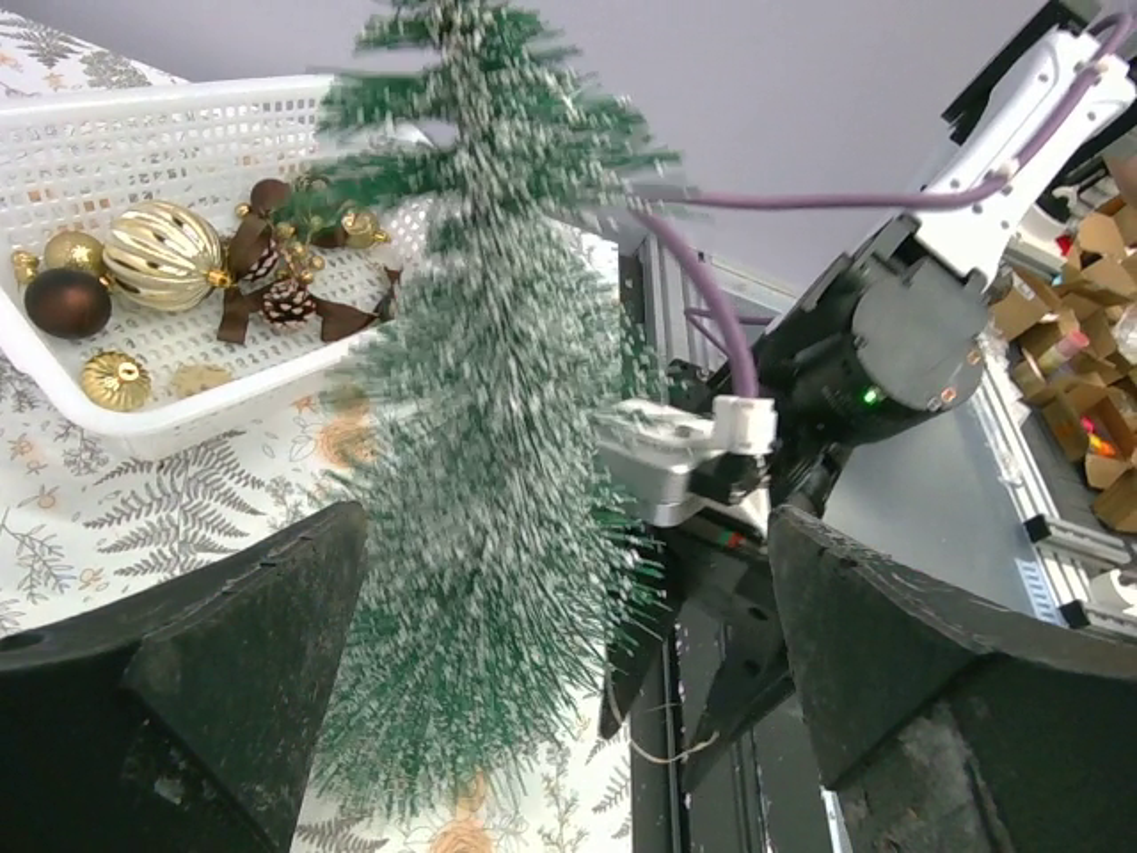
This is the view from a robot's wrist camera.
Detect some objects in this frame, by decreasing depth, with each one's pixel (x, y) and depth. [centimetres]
1. cardboard box: [1038, 338]; 287.2 cm
2. cardboard box: [1065, 416]; 273.9 cm
3. gold ball ornament: [361, 228]; 61.4 cm
4. brown ball ornament: [267, 196]; 58.1 cm
5. pine cone: [267, 262]; 53.4 cm
6. pine cone: [288, 304]; 52.9 cm
7. brown ribbon bow: [253, 237]; 51.4 cm
8. white plastic basket: [75, 160]; 48.4 cm
9. gold ball ornament: [27, 265]; 48.4 cm
10. gold ball ornament: [79, 251]; 47.8 cm
11. gold ball ornament: [162, 256]; 47.0 cm
12. gold ball ornament: [116, 381]; 44.7 cm
13. brown ball ornament: [63, 302]; 44.6 cm

